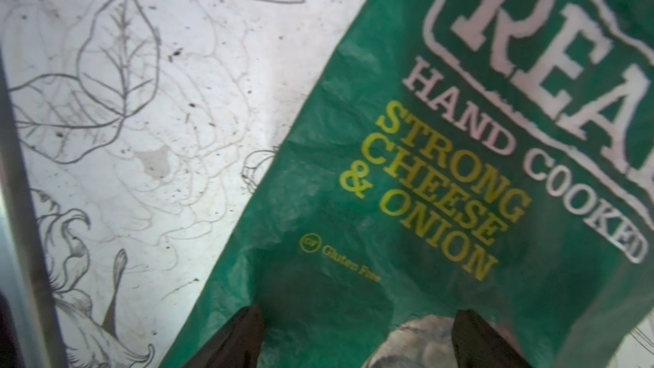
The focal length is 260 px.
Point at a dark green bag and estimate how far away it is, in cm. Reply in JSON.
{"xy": [507, 169], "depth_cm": 10.2}
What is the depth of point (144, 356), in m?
0.115
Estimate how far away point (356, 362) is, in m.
0.112
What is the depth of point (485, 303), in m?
0.107
